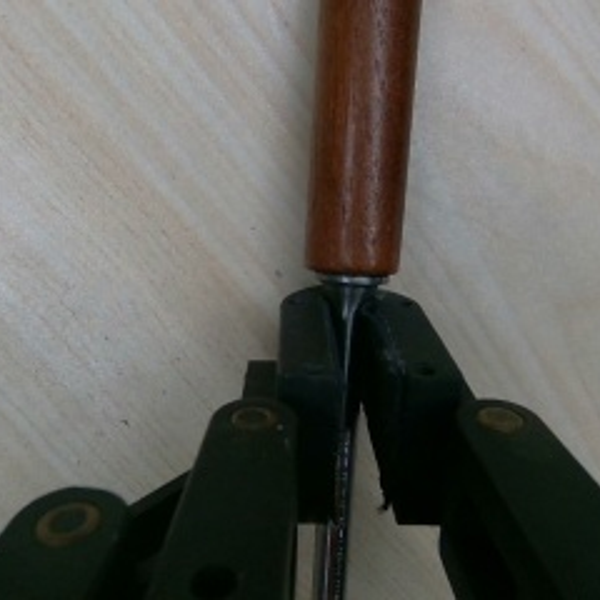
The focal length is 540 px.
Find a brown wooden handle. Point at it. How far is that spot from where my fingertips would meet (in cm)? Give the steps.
Where the fingertips would meet: at (339, 341), depth ≈ 11.2 cm
Brown wooden handle: at (368, 28), depth ≈ 7.8 cm
Ahead = object depth - fingertip depth = 7.8 - 11.2 = -3.4 cm
Right of the fingertips ≈ 0.2 cm
Down from the fingertips ≈ -4.8 cm
Total distance = √(ahead² + right² + down²) = √((-3.4)² + 0.2² + (-4.8)²) = 5.9 cm
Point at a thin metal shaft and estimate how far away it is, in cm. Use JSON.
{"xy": [346, 291], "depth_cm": 8.9}
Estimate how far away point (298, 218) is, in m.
0.110
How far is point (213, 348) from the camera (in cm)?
11.1
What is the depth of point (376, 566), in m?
0.125
